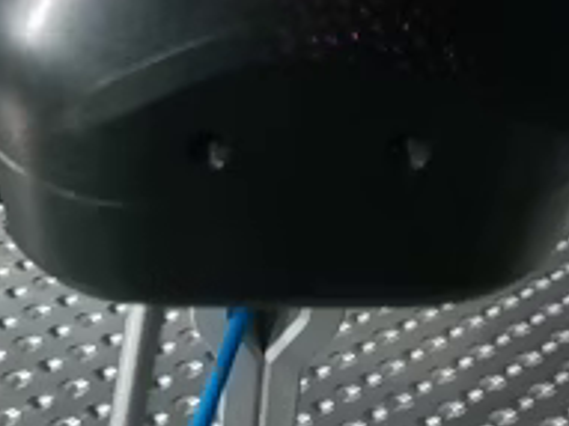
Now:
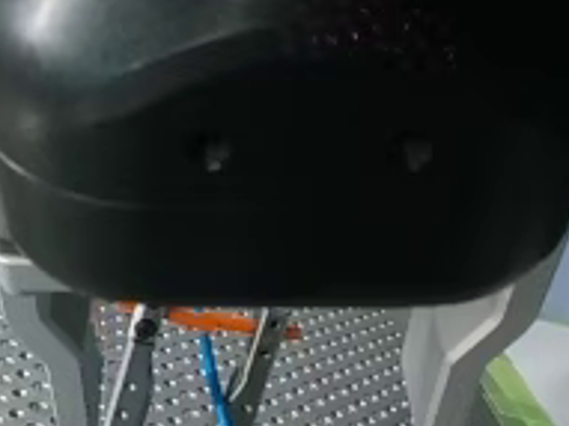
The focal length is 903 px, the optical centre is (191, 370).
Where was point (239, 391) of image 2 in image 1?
moved
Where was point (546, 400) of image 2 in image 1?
out of view
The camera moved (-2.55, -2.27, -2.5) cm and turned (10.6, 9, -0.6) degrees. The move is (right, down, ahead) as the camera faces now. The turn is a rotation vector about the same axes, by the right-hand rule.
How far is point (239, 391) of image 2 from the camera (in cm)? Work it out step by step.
Same point in image 1: it moved, so can't triangulate
Estimated depth ≈ 18.6 cm
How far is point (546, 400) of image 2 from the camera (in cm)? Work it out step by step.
Same point in image 1: out of view, so can't triangulate
Estimated depth ≈ 62.8 cm
